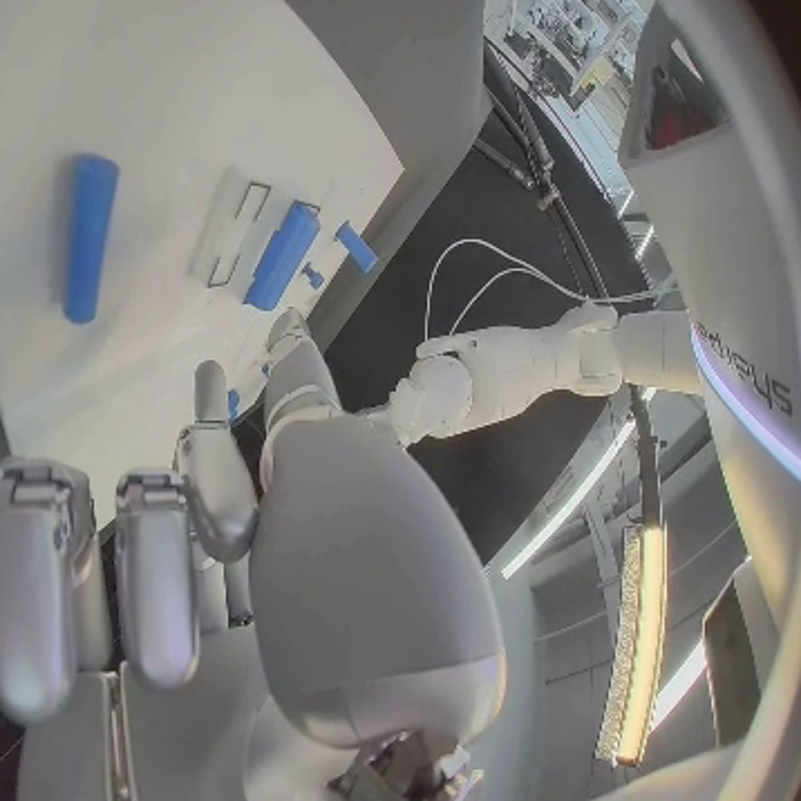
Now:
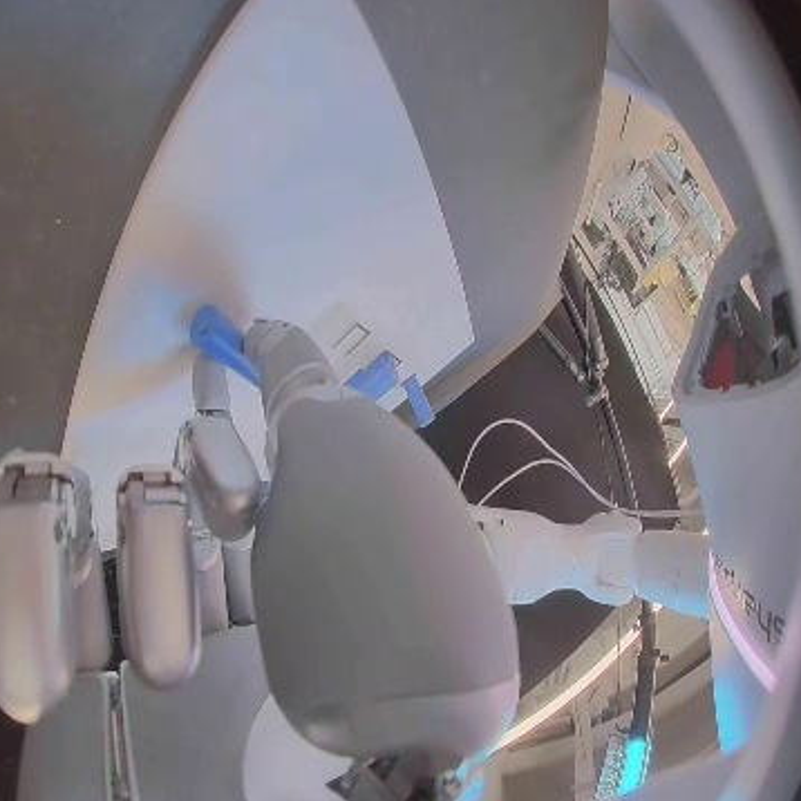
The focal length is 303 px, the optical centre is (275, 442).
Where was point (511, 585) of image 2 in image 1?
[496, 401]
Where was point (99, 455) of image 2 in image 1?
[49, 435]
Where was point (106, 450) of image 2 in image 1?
[53, 427]
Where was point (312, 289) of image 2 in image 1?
[194, 169]
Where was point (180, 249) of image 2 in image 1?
[37, 196]
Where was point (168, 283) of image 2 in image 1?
[40, 234]
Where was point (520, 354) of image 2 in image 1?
[461, 174]
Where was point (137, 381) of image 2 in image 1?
[52, 345]
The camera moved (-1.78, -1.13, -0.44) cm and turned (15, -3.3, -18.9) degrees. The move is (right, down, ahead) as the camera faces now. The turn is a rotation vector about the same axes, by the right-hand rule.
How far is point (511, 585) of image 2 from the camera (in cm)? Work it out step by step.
In image 1: (496, 401)
Lens distortion: too large to triangulate
Depth ≈ 31.4 cm
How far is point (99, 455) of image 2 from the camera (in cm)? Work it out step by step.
In image 1: (49, 435)
Lens distortion: too large to triangulate
Depth ≈ 16.1 cm
